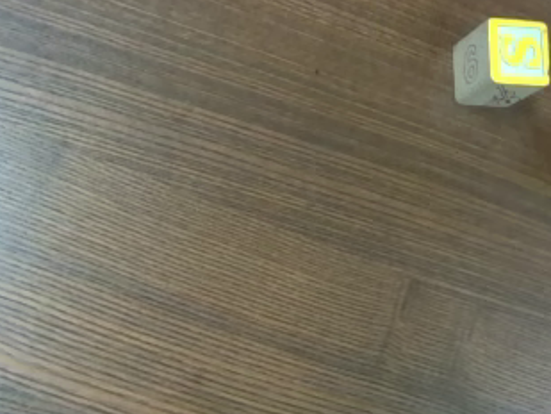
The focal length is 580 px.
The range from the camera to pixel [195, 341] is 24.3 centimeters.
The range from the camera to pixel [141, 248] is 24.5 centimeters.
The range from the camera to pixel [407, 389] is 26.0 centimeters.
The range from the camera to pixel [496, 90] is 26.7 centimeters.
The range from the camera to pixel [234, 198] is 25.7 centimeters.
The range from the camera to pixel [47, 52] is 25.0 centimeters.
